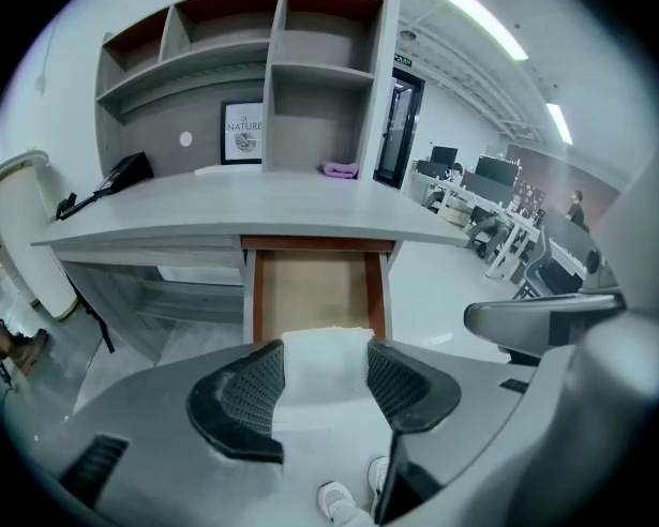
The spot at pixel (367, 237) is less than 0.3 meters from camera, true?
yes
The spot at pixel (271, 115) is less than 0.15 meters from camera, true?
no
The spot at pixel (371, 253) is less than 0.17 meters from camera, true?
no
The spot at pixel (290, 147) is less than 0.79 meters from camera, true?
yes
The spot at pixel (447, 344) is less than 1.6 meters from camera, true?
yes
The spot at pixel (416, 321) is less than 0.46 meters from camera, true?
no
